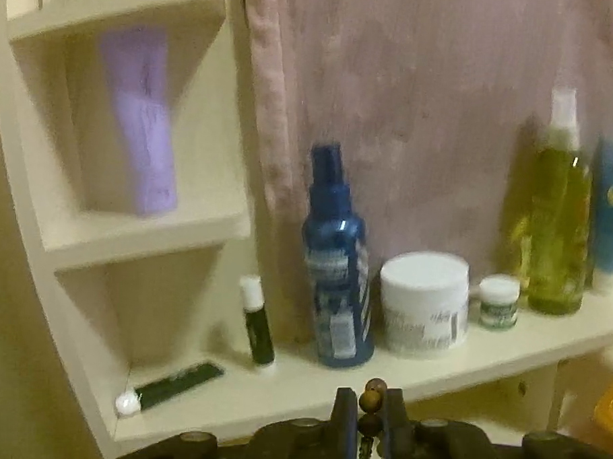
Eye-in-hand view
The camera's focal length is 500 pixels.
[request] A point one quarter of the way from the white jar @ <426, 315> toward the green spray bottle @ <557, 228> lies on which side of the white jar @ <426, 315>, right or left?
[reply] right
[request] Which of the image's two halves, left or right, should you print if you want the white jar @ <426, 315> in the print?
[reply] right
[request] Numbering the items starting from the image's right edge, which gets number 1, the green spray bottle @ <557, 228> or the blue bottle @ <338, 282>?
[reply] the green spray bottle
[request] If the photo is cropped starting at the upper edge, would the green spray bottle @ <557, 228> be removed before the white jar @ <426, 315>?
[reply] yes
